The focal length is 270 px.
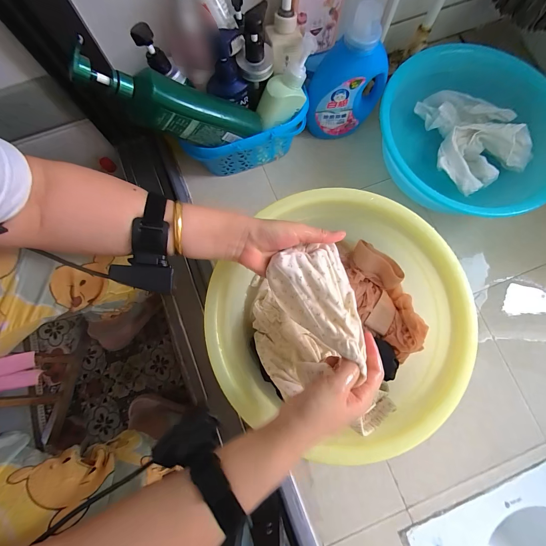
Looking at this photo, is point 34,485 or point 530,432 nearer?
point 34,485

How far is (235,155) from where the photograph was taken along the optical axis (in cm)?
52.4

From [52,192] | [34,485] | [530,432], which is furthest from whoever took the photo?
[530,432]

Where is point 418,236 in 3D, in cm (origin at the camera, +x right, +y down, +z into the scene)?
(22.3, -5.6, 41.9)

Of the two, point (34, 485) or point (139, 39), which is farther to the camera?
point (139, 39)

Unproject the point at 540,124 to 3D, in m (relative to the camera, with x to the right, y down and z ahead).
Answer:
(0.527, -0.293, 0.539)

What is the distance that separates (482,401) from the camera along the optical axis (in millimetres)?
528

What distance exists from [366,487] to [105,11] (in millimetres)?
917

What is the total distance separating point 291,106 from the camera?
1.589 ft

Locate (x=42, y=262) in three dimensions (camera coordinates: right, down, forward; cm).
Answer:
(-27.0, -1.2, 31.9)

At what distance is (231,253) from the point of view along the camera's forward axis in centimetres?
32.7

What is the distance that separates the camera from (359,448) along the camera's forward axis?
0.361 meters

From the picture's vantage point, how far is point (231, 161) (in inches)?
21.54

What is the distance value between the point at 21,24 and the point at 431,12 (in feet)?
2.458

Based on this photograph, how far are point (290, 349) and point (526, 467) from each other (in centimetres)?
50.8

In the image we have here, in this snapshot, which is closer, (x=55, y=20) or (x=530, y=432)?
(x=55, y=20)

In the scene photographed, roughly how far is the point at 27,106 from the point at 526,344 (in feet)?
3.384

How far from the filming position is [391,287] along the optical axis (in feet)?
1.602

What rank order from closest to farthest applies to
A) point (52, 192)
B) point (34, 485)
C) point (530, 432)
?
point (52, 192), point (34, 485), point (530, 432)

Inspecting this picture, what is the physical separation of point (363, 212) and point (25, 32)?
1.784 ft

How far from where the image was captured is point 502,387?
532 millimetres

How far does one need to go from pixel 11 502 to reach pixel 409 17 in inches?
39.57

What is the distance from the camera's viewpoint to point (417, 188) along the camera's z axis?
0.537 m
